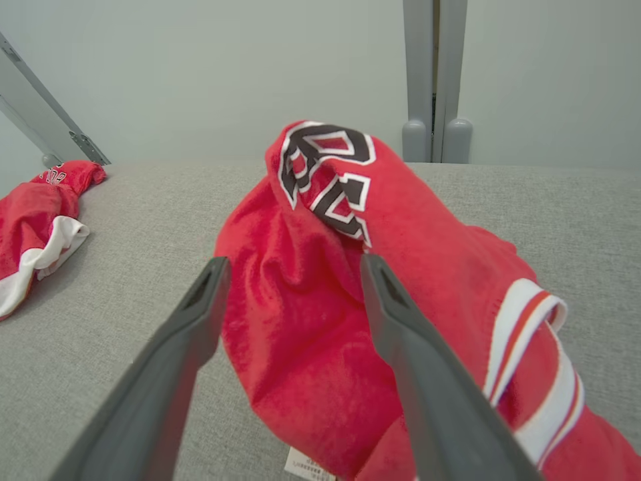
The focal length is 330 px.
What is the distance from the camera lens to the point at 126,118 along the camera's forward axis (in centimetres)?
80.9

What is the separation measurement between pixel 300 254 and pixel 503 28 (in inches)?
18.25

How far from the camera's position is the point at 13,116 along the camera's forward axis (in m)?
0.78

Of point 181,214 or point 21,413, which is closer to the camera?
point 21,413

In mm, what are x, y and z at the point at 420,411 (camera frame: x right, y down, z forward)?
(20, 34, 69)

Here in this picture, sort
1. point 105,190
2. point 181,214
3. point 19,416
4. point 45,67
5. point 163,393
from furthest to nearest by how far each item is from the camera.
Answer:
point 45,67, point 105,190, point 181,214, point 19,416, point 163,393

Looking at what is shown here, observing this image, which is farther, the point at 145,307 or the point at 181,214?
the point at 181,214

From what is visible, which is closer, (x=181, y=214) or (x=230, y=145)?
(x=181, y=214)

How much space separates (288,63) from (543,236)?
48.1cm

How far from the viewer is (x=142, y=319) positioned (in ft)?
0.84

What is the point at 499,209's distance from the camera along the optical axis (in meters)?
0.26

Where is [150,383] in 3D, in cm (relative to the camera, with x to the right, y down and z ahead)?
(-3.5, 2.9, 6.4)

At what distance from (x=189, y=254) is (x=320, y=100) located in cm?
41.7

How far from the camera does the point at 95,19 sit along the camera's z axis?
595 millimetres

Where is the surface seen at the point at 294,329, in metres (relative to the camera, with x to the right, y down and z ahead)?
(-0.012, 0.041, 0.153)

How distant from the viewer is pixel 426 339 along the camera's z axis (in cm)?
7.9

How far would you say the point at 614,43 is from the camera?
16.00 inches

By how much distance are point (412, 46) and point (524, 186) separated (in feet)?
1.03

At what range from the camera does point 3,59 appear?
74.5cm

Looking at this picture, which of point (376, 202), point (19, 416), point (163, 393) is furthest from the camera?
point (19, 416)

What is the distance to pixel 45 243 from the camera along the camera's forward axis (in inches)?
11.95

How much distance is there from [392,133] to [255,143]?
0.30 metres

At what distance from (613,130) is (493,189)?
1.148 feet
